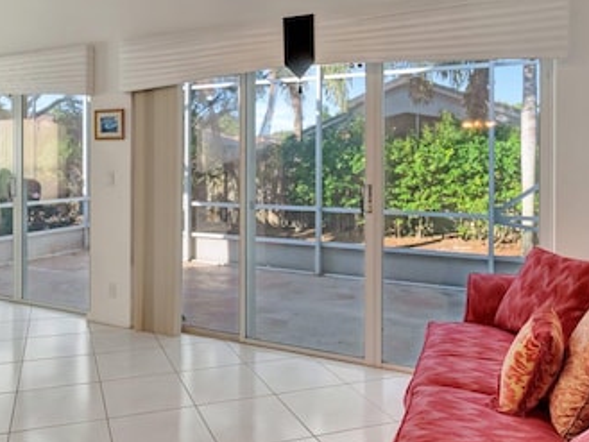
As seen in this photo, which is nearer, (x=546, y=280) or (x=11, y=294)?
(x=546, y=280)

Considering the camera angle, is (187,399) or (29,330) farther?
(29,330)

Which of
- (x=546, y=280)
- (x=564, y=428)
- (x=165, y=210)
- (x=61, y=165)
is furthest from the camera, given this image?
(x=61, y=165)

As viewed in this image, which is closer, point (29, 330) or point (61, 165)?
point (29, 330)

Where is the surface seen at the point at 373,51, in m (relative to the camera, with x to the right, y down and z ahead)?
(0.46, -1.02, 3.25)

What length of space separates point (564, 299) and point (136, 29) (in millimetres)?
3280

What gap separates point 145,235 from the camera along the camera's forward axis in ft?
13.5

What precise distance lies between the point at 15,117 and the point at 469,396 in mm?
4558

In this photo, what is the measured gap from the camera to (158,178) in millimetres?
4037

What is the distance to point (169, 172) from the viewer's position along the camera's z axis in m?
4.00

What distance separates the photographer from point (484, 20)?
9.85 feet

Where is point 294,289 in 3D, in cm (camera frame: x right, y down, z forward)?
(-2, 50, 412)

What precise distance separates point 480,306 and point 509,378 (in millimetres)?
1010

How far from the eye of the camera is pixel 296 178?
3852mm

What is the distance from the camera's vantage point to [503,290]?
9.73ft

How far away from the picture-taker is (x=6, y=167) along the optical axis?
16.0 ft

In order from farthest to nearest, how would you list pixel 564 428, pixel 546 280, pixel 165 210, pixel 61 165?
1. pixel 61 165
2. pixel 165 210
3. pixel 546 280
4. pixel 564 428

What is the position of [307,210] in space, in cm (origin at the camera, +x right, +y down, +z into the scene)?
(7, -9, 385)

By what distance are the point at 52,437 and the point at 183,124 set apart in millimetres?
2351

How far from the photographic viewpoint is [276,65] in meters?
3.47

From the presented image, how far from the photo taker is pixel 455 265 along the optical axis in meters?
3.59

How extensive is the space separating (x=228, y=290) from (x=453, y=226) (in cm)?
172

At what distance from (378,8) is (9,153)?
3.69 m
